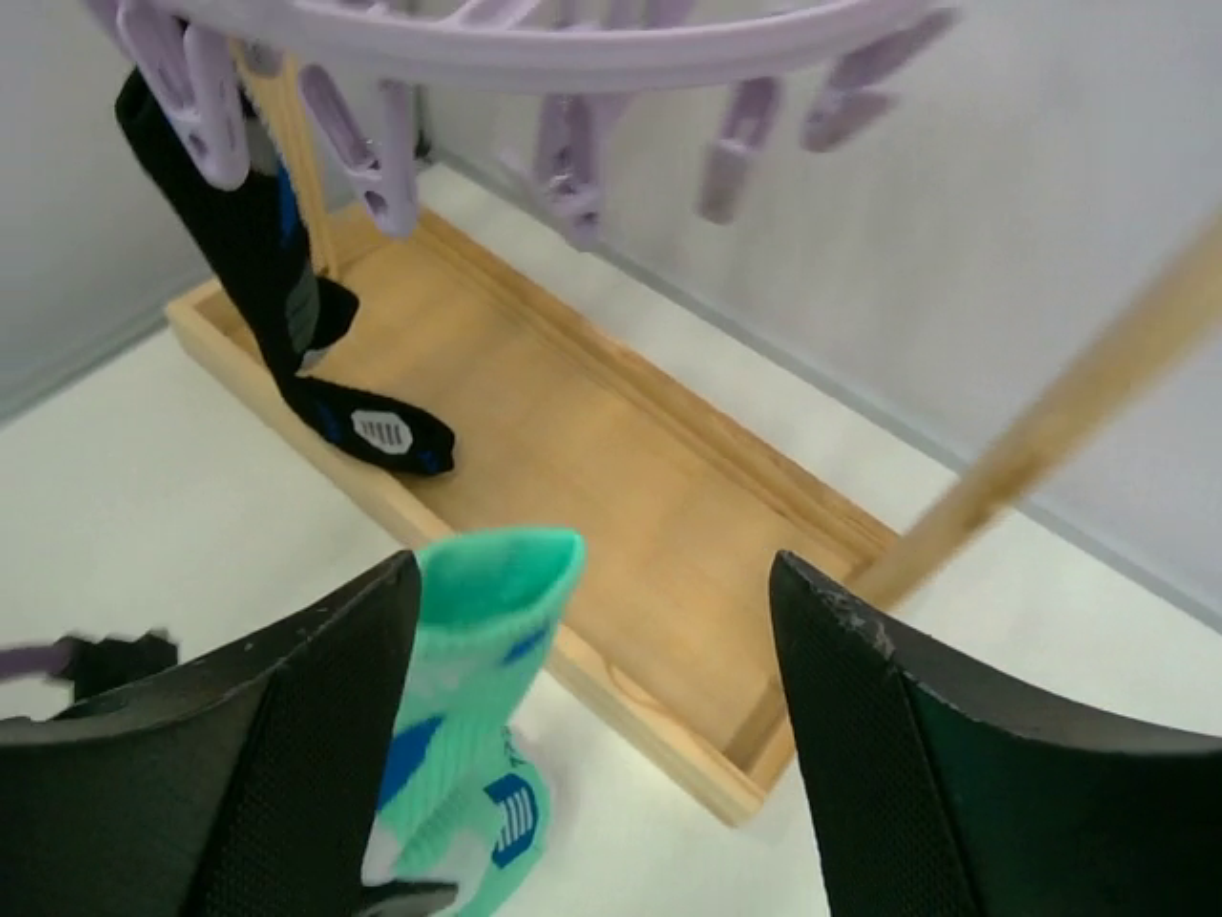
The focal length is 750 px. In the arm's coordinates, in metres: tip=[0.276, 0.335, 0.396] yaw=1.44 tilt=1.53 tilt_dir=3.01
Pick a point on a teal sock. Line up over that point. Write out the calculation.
Teal sock: pixel (443, 734)
Going straight down, the gripper lands at: (521, 881)
Error right in the picture ≈ -0.033 m
Error up in the picture ≈ -0.004 m
Picture right, in the arm's axes = (cos(yaw), sin(yaw)) = (cos(1.44), sin(1.44)) = (0.130, 0.991)
Picture up, in the arm's axes = (-sin(yaw), cos(yaw)) = (-0.991, 0.130)
Move = error right × picture right + error up × picture up = -0.033 × (0.130, 0.991) + (-0.004) × (-0.991, 0.130) = (0.000, -0.033) m
New position = tip + move = (0.276, 0.335) + (0.000, -0.033) = (0.276, 0.302) m
Distance to move = √(0.000² + (-0.033)²) = 0.033 m
Lined up before moving (within 0.02 m)? 0.033 ≥ 0.02, so no
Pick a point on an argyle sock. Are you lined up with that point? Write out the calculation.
Argyle sock: pixel (249, 230)
Going straight down, the gripper lands at: (521, 881)
Error right in the picture ≈ -0.156 m
Error up in the picture ≈ 0.227 m
Picture right, in the arm's axes = (cos(yaw), sin(yaw)) = (cos(1.44), sin(1.44)) = (0.130, 0.991)
Picture up, in the arm's axes = (-sin(yaw), cos(yaw)) = (-0.991, 0.130)
Move = error right × picture right + error up × picture up = -0.156 × (0.130, 0.991) + 0.227 × (-0.991, 0.130) = (-0.245, -0.125) m
New position = tip + move = (0.276, 0.335) + (-0.245, -0.125) = (0.031, 0.210) m
Distance to move = √((-0.245)² + (-0.125)²) = 0.275 m
Lined up (within 0.02 m)? 0.275 ≥ 0.02, so no
